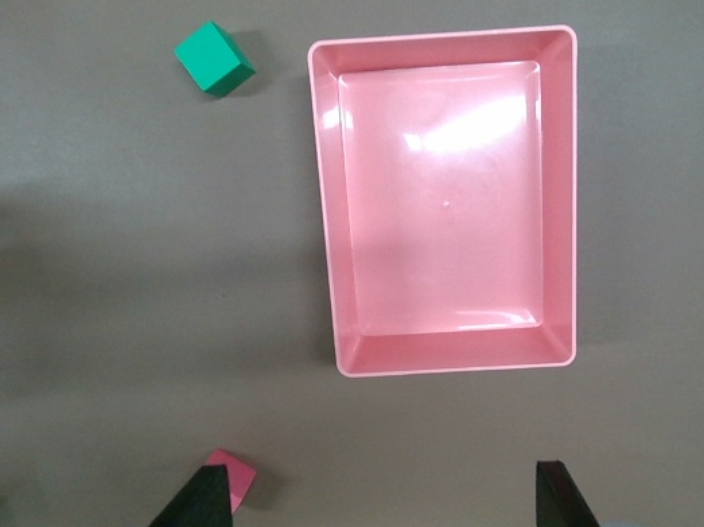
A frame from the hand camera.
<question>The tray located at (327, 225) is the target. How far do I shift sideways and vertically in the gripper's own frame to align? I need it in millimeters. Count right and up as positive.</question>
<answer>(-74, 73)</answer>
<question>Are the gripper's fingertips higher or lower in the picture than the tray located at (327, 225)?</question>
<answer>lower</answer>
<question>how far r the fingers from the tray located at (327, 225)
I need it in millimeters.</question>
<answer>371</answer>
